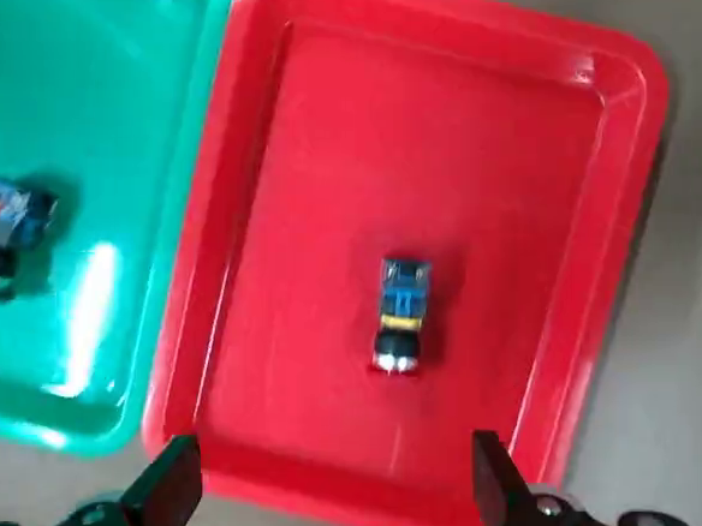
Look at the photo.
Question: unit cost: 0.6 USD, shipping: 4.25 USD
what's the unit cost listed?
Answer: 0.6 USD

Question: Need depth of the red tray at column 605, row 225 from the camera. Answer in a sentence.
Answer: From the viewpoint of this photo, the red tray at column 605, row 225 is 27.4 cm away.

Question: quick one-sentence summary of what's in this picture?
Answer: A top-down view from a gripper camera shows a small dark blue toy-like object with a yellow band in a red tray, next to a green tray holding another small dark and blue object, on a grey surface.

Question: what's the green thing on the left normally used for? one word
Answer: Holding

